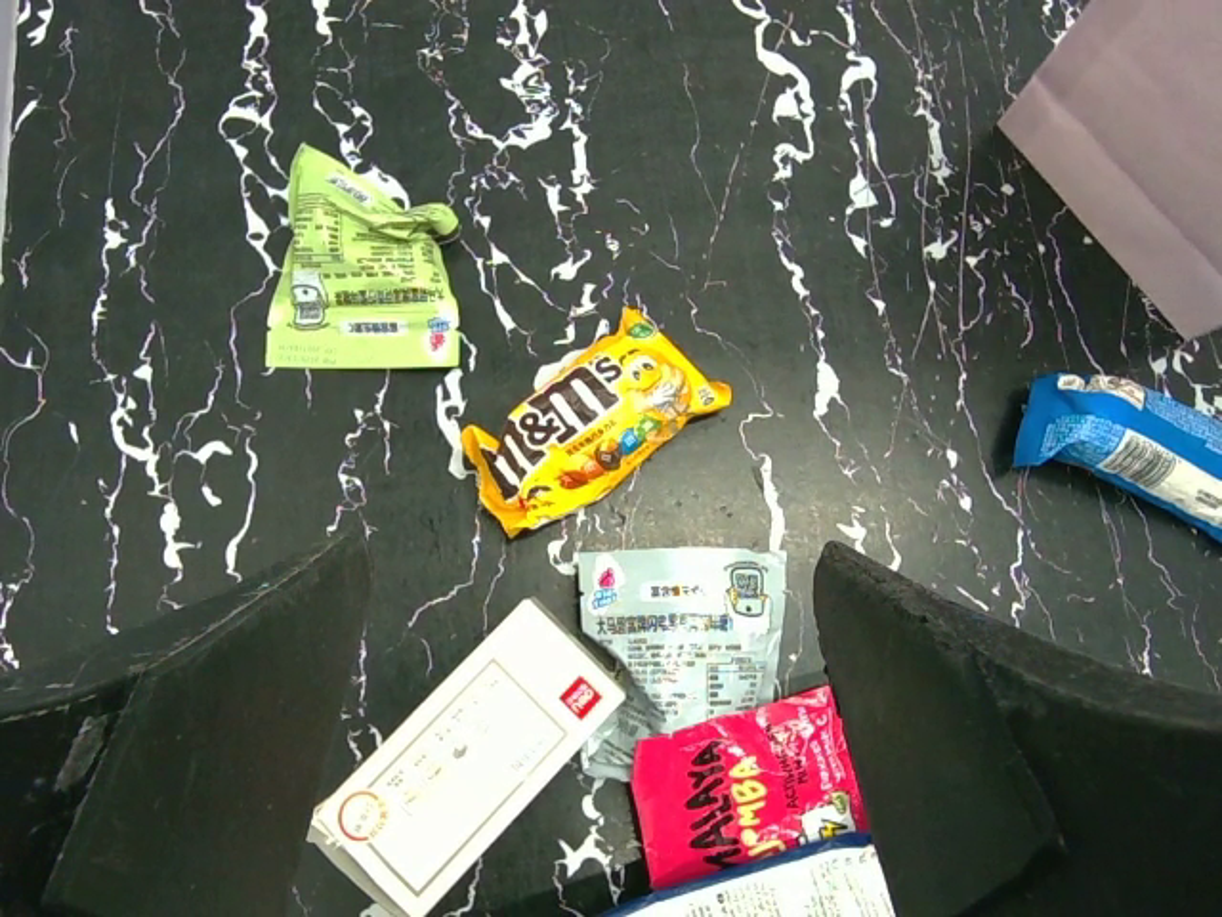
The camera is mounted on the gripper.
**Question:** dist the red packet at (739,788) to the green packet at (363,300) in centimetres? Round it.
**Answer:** 26 cm

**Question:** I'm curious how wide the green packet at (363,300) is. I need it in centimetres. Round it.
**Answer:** 7 cm

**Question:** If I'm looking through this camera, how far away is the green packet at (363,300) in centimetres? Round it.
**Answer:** 34 cm

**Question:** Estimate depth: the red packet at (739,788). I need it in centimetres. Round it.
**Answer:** 30 cm

